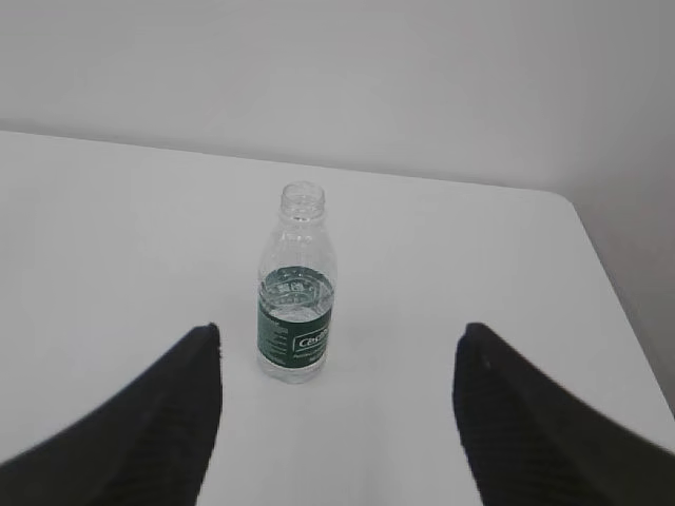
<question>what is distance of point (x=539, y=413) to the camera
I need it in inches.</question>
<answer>Approximately 3.1 inches.</answer>
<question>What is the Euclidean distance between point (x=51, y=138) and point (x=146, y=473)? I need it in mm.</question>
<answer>Approximately 704 millimeters.</answer>
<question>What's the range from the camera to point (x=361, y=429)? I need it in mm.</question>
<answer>Approximately 403 millimeters.</answer>
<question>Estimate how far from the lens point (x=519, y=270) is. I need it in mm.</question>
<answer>Approximately 568 millimeters.</answer>
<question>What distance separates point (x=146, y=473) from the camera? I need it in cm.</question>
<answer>Approximately 7.7 centimeters.</answer>
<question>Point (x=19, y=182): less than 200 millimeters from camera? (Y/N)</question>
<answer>N.</answer>
